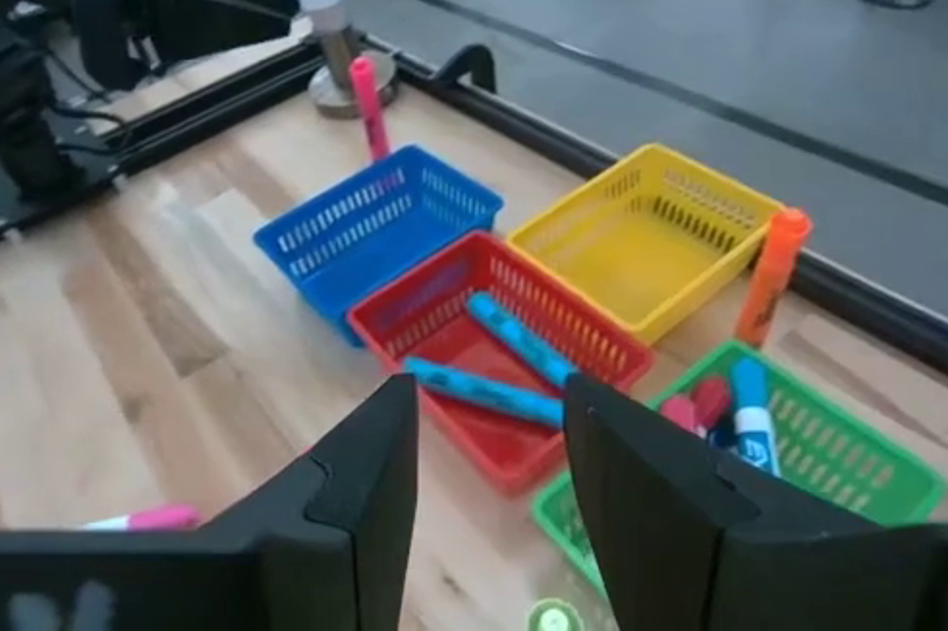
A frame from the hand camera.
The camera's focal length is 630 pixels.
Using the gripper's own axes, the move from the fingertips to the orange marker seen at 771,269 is 7 inches to the right, 2 inches down and 9 inches forward.
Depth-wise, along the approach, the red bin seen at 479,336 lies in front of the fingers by 12 inches.
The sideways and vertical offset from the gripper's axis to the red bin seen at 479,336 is 1 inch to the right and 5 inches down.
